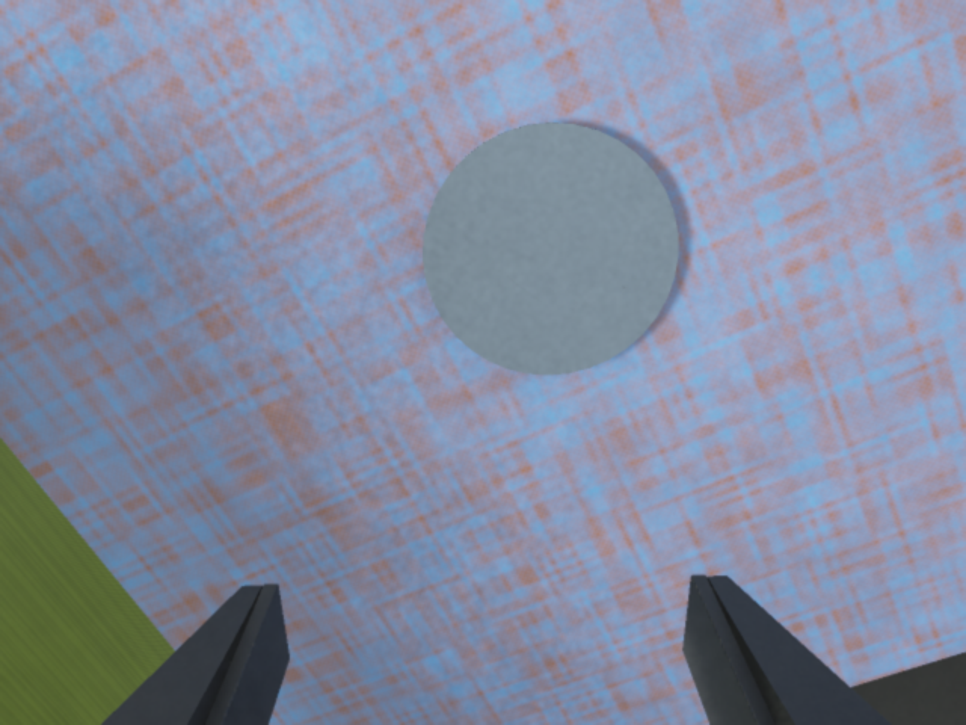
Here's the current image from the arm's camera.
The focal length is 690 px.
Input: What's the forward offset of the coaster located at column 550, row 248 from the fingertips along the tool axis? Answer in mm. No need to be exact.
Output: 169 mm.
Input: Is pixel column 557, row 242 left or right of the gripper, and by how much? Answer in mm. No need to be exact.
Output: Right 29 mm.
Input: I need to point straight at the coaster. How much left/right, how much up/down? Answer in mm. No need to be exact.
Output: Right 26 mm, then up 20 mm.
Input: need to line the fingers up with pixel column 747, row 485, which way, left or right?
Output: Right.
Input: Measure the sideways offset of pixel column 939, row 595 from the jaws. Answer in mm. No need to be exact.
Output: Right 206 mm.
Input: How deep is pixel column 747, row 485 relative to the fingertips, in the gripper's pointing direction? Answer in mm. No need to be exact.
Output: 168 mm.
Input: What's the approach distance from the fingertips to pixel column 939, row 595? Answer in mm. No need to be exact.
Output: 163 mm.
